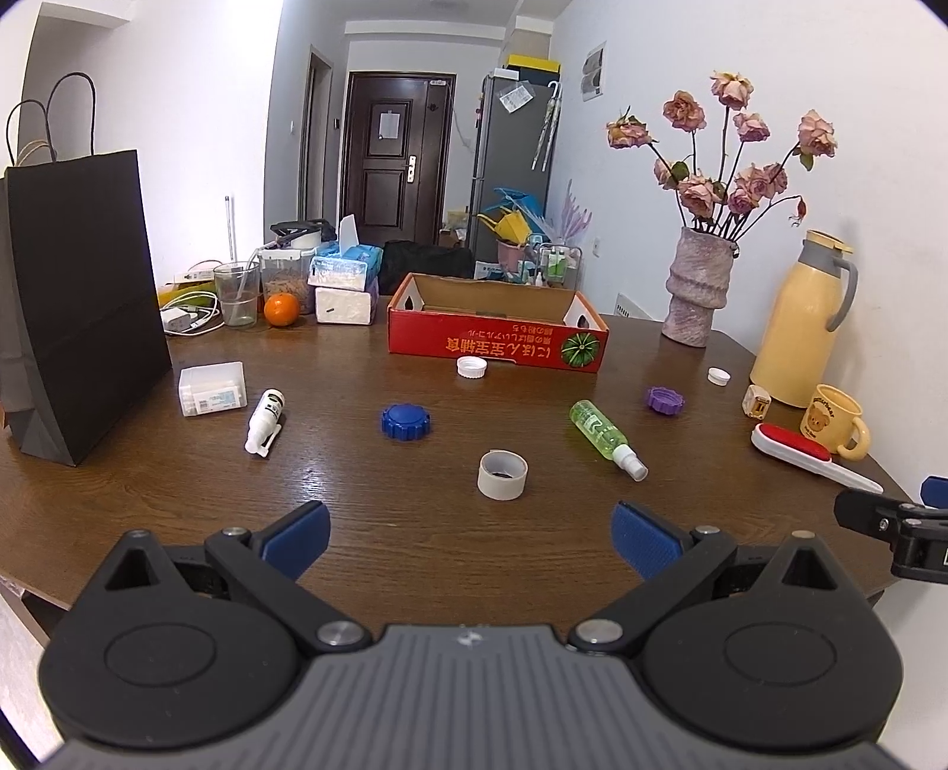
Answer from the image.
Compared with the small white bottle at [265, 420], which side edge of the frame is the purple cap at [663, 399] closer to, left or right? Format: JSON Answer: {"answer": "right"}
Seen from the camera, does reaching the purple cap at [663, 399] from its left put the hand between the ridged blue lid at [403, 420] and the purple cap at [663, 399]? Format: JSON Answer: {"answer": "yes"}
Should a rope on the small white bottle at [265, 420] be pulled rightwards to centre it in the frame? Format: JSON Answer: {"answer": "yes"}
